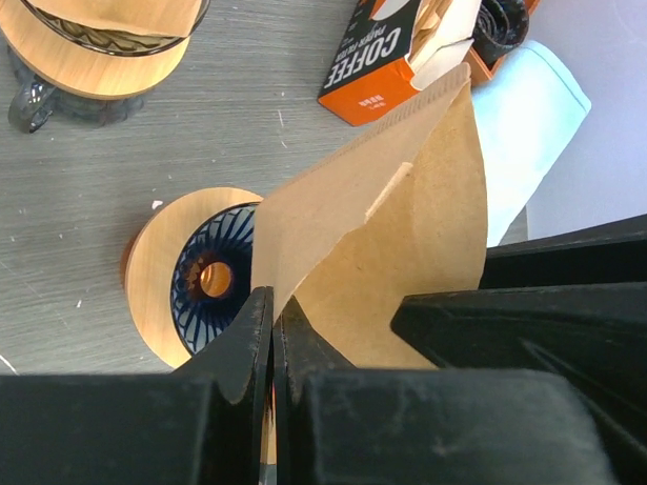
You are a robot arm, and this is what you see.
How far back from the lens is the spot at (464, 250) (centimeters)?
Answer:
14.1 cm
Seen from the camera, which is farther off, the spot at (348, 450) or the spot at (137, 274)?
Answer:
The spot at (137, 274)
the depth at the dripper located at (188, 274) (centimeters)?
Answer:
26.1 cm
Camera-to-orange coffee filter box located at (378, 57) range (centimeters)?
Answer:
40.5 cm
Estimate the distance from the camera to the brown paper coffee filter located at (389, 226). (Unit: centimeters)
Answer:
14.3 cm
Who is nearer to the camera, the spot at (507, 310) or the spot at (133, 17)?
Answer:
The spot at (507, 310)
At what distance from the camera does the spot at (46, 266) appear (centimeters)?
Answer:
34.3 cm
